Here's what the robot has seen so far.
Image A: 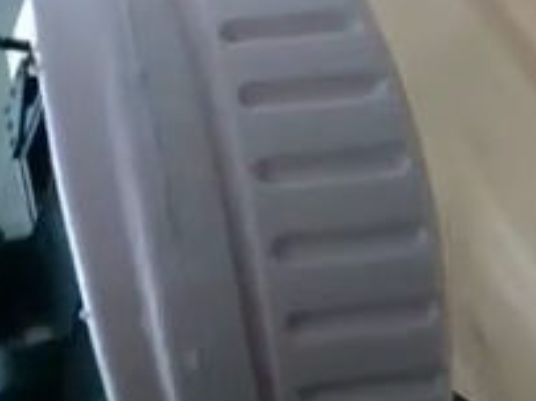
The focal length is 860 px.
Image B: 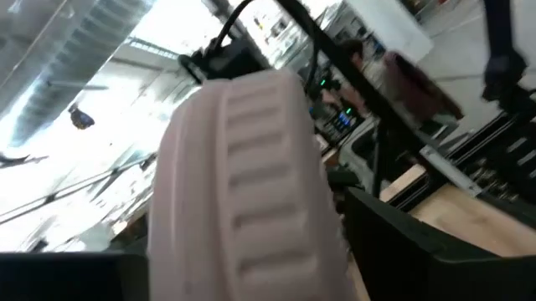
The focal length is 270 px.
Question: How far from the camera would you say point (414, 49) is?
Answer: The camera is 511.3 centimetres from point (414, 49).

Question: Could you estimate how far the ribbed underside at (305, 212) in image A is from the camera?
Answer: The depth is 6.8 centimetres.

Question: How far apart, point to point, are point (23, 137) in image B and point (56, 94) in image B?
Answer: Estimated: 58.6 centimetres.

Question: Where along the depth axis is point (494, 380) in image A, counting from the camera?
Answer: I'd say 28.1 centimetres.

